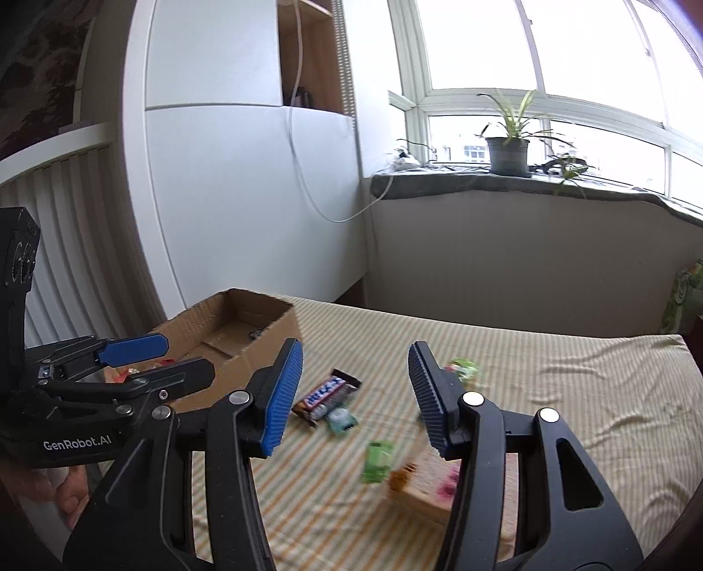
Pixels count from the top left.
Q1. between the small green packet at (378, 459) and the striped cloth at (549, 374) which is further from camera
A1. The striped cloth

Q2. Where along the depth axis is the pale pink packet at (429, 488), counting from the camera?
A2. 5.3 inches

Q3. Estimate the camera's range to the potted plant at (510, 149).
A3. 23.4 inches

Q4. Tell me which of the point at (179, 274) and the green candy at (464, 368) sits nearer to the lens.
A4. The green candy at (464, 368)

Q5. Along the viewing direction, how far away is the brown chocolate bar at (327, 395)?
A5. 10.0 inches

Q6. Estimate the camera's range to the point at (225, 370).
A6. 9.5 inches

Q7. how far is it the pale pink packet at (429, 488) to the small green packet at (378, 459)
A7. 2.6 inches

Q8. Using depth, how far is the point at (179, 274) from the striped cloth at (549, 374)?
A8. 20.4 inches

